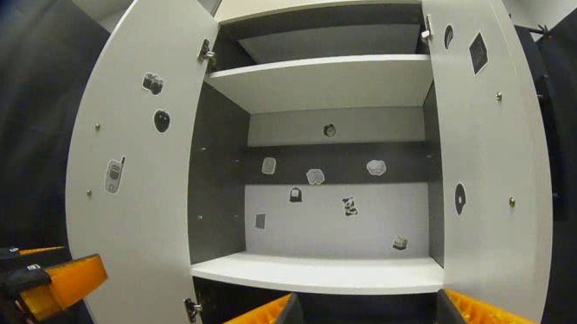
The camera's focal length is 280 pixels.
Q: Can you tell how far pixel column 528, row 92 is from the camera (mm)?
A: 134 millimeters
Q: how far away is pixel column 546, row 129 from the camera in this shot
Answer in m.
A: 0.66 meters
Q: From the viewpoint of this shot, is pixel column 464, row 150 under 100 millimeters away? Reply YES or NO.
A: NO
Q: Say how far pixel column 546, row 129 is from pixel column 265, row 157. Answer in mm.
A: 993 millimeters
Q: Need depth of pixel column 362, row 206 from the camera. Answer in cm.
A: 69 centimeters
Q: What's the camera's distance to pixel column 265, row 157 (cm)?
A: 80 centimeters
